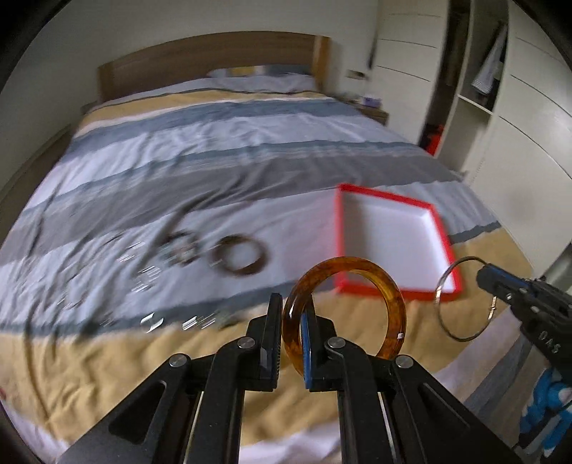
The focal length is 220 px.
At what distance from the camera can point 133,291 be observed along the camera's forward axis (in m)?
0.252

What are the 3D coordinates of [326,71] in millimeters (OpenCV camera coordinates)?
(293, -1414, 1393)

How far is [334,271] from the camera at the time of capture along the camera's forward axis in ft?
0.374

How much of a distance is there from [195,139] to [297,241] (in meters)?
0.522

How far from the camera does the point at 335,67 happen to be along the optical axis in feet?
4.697

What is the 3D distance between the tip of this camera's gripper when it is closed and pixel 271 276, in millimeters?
169

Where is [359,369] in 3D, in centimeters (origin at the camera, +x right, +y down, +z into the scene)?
(2.4, 4.4, 6.5)

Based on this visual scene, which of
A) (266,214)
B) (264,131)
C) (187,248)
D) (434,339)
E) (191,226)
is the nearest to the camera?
(434,339)

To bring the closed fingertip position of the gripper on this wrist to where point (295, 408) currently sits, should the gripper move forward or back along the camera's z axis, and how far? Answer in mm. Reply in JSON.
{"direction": "forward", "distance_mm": 52}

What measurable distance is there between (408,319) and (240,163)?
1.548ft

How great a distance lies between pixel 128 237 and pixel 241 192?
0.233 metres

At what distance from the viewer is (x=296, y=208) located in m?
0.394

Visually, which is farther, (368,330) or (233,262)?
(233,262)

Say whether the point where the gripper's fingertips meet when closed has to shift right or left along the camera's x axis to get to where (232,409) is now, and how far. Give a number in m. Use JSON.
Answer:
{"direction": "left", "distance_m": 0.016}

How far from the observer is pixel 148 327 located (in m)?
0.224

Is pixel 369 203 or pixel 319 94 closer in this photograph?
pixel 369 203

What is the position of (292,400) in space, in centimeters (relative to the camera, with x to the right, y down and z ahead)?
(0.2, 16.5, 18.8)

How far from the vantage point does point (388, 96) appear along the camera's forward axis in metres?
1.442

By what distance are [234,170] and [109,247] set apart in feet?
1.035

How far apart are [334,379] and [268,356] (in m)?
0.026

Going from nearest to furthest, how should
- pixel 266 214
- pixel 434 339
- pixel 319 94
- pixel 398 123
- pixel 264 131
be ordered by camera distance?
1. pixel 434 339
2. pixel 266 214
3. pixel 264 131
4. pixel 319 94
5. pixel 398 123

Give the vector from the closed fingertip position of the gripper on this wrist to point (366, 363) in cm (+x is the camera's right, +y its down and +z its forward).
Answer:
(2.8, 0.9, -6.3)

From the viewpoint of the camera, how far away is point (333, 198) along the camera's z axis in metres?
0.418

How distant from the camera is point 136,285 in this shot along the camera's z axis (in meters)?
0.259

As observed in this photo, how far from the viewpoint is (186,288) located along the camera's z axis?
0.268 m

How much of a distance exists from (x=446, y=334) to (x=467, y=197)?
0.468 m
